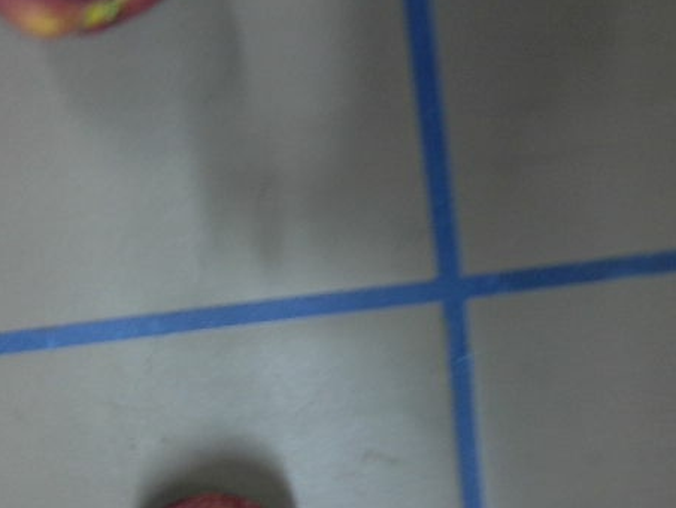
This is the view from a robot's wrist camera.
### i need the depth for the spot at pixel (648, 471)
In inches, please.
12.8 inches

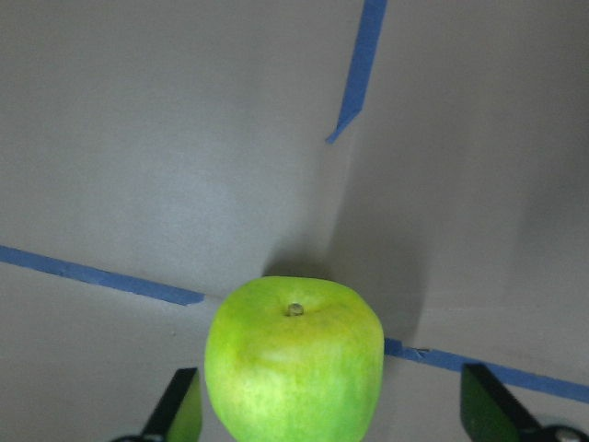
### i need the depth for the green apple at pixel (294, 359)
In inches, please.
6.4 inches

